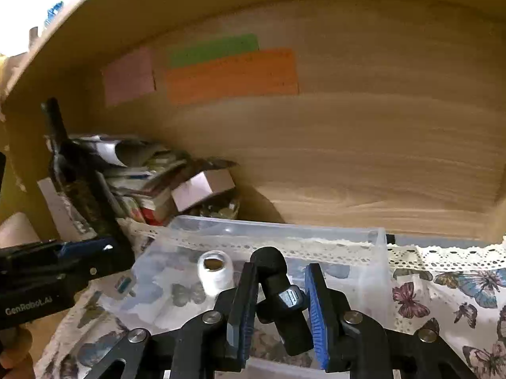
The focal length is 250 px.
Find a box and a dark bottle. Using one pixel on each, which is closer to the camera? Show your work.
Box: at (211, 182), depth ≈ 33.0 cm
Dark bottle: at (72, 173), depth ≈ 24.4 cm
Depths: 24.4 < 33.0
Closer: dark bottle
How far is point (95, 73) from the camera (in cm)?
32.8
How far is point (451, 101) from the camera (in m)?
0.232
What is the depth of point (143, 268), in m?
0.312
